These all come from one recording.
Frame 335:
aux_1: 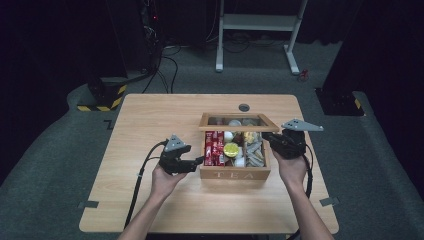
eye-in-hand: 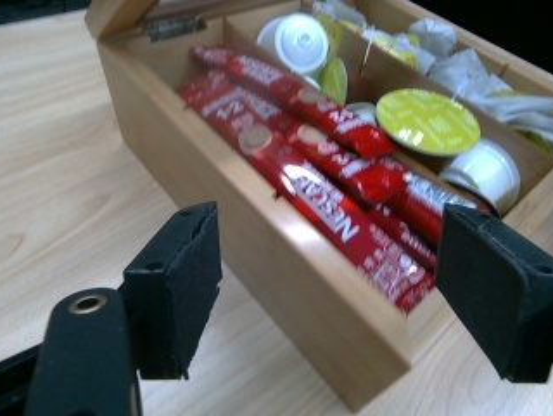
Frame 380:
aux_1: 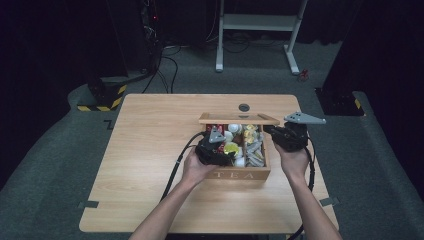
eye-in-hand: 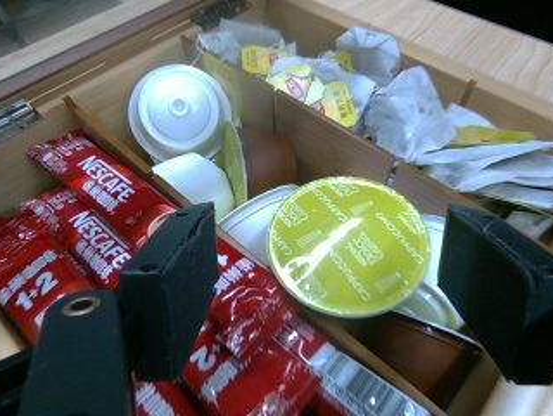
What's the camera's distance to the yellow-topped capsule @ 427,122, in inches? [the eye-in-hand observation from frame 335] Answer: 7
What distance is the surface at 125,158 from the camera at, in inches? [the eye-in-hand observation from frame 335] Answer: 10
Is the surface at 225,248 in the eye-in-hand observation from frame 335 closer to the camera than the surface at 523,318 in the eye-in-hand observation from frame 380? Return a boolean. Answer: false
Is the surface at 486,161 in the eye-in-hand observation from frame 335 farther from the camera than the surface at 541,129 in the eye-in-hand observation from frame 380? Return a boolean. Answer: true
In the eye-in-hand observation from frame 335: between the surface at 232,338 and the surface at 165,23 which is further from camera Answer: surface at 165,23
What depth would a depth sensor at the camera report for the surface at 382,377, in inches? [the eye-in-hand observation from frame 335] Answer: 5
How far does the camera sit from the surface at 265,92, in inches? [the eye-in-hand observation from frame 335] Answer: 8
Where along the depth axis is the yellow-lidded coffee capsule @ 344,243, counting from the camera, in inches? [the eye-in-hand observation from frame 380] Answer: 5
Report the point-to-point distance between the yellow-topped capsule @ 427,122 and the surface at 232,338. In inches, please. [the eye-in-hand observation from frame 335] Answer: 6
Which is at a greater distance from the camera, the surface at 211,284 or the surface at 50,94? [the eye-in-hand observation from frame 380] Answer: surface at 50,94
